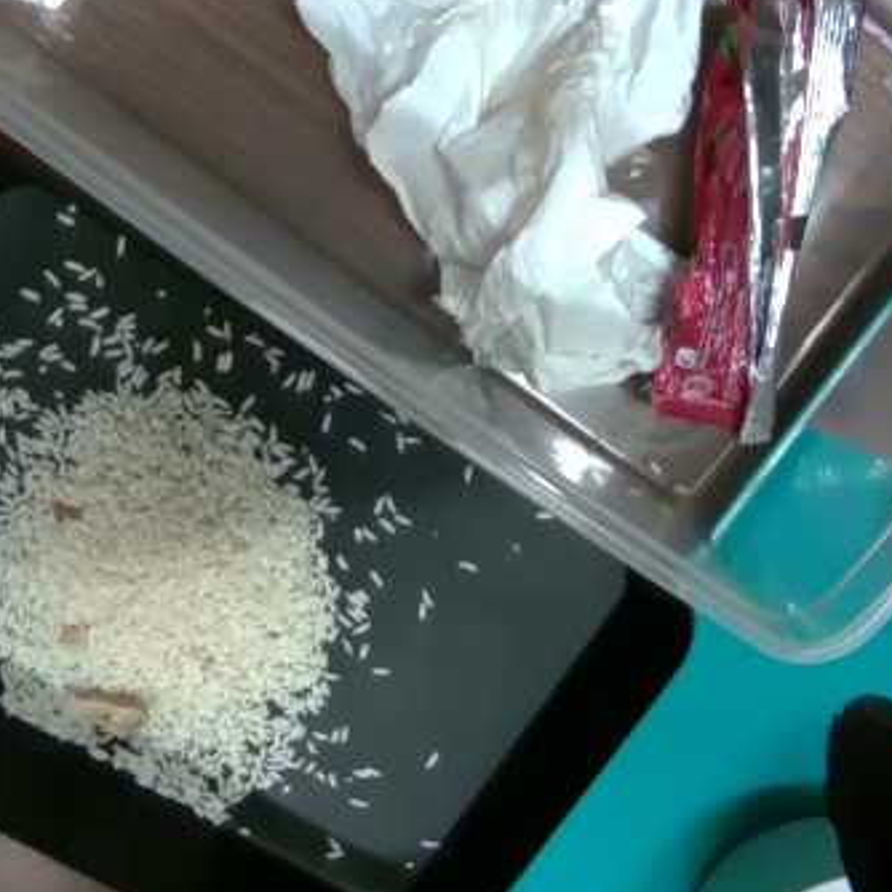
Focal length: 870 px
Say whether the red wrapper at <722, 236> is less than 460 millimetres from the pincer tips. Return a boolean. True
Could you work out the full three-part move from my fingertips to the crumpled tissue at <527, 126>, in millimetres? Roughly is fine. 31 right, 40 up, 188 forward
